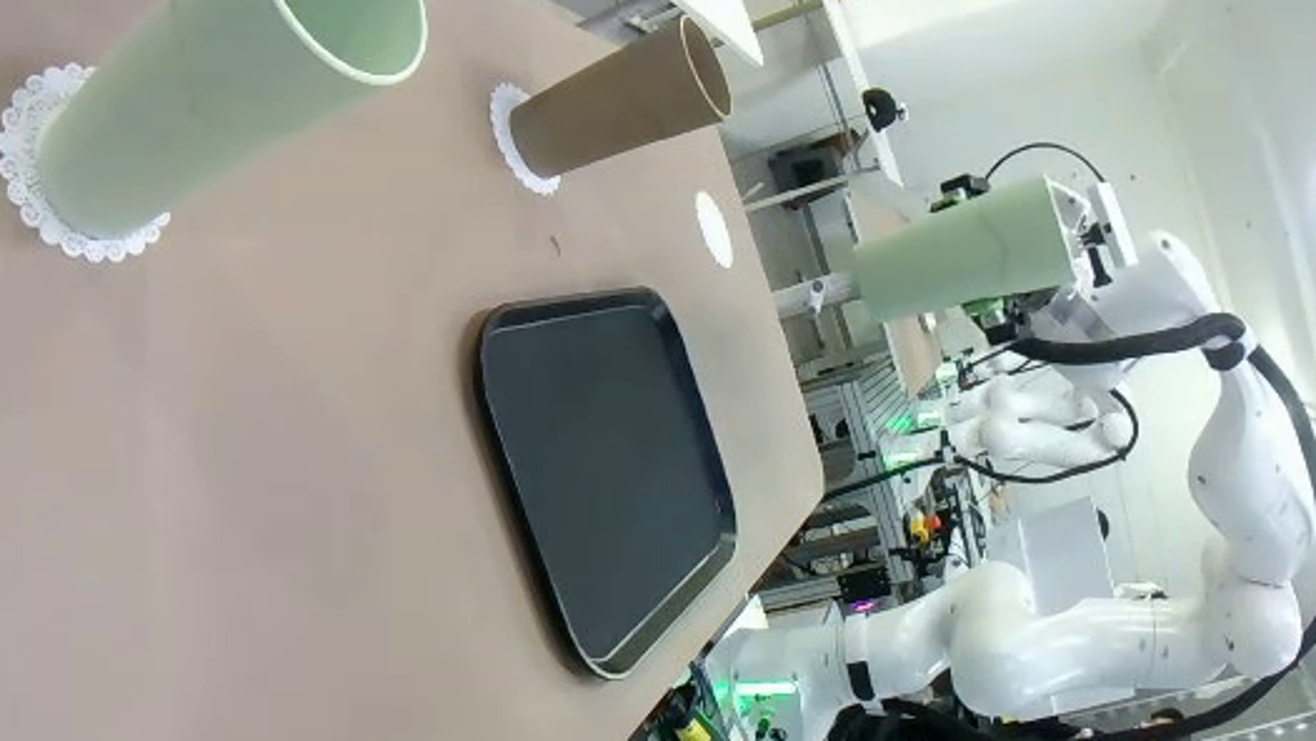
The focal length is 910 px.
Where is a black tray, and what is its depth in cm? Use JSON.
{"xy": [614, 469], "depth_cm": 69.0}
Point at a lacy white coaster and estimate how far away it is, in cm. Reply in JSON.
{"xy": [36, 103], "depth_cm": 27.9}
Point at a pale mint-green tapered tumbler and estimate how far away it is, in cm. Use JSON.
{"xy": [223, 81], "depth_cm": 24.0}
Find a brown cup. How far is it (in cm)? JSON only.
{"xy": [651, 91], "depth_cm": 59.9}
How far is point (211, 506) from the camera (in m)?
0.35
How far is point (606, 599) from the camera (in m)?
0.64
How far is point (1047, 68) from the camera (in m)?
4.38
